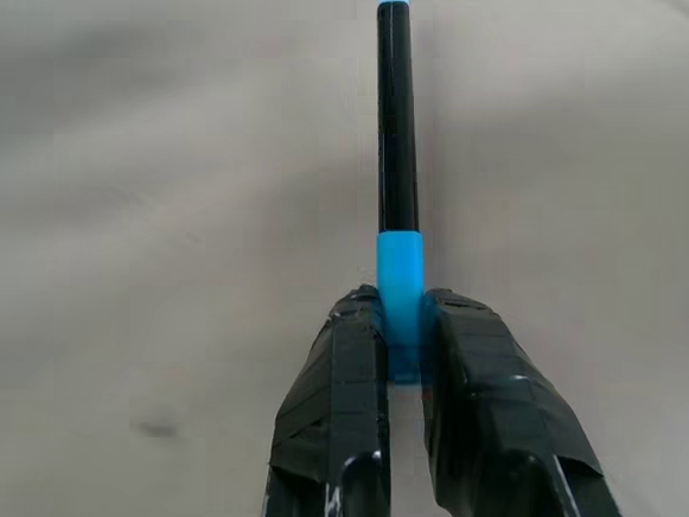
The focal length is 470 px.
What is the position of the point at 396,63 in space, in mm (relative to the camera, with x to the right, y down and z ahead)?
(12, -46, 111)

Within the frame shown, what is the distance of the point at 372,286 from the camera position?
97mm

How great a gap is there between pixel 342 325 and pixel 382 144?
0.159 feet

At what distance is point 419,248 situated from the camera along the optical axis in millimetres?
97

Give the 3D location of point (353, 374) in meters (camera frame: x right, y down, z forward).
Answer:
(0.001, 0.016, 0.065)

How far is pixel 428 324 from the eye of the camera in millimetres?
83

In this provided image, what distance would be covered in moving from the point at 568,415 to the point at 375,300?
3.8 centimetres

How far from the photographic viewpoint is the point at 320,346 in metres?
0.073

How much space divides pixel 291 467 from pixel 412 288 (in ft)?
0.149

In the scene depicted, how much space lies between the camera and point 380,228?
100mm

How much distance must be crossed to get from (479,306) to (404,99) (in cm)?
5.4

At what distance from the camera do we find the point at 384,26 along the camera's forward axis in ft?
0.379

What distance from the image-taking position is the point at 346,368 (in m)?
0.067

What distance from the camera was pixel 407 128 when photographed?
106 mm

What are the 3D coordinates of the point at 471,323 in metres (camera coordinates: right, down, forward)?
(0.020, 0.010, 0.075)

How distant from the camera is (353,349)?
7.0cm
